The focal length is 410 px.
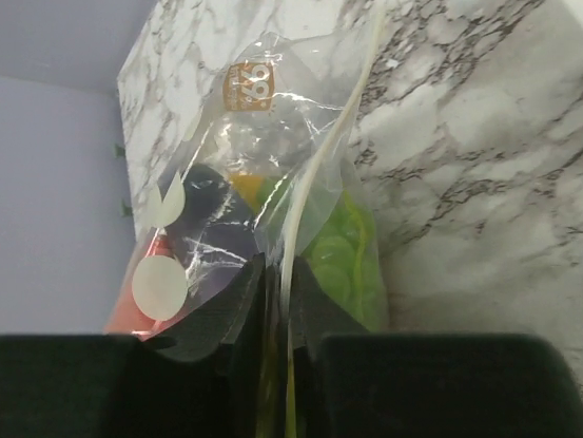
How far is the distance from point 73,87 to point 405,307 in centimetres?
66.5

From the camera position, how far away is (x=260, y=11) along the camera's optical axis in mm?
354

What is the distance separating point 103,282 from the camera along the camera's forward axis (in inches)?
23.78

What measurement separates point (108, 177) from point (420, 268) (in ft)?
1.870

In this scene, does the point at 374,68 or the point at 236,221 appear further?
the point at 374,68

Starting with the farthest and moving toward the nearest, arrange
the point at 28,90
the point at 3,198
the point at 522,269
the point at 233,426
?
the point at 28,90
the point at 3,198
the point at 522,269
the point at 233,426

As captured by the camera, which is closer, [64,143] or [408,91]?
[408,91]

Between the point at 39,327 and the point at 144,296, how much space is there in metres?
0.456

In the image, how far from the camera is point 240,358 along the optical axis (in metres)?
0.082

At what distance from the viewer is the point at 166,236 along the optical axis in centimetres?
18.5

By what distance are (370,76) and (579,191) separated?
139mm

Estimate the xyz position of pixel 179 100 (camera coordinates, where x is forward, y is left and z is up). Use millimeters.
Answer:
(482, 131, 138)

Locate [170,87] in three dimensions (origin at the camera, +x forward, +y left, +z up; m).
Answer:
(0.500, 0.147, 0.160)

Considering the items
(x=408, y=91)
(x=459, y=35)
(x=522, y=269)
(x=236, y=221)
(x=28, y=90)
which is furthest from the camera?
(x=28, y=90)

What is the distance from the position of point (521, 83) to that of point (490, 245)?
0.079m

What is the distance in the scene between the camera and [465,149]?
214 millimetres

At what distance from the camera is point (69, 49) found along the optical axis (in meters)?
0.599

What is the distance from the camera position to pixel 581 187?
0.571ft

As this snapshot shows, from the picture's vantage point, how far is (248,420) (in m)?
0.096

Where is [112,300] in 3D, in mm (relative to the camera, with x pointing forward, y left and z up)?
(602, 260, -118)

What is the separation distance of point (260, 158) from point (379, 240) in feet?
0.371

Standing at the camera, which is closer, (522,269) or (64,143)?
(522,269)

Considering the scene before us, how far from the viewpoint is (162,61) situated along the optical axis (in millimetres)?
520
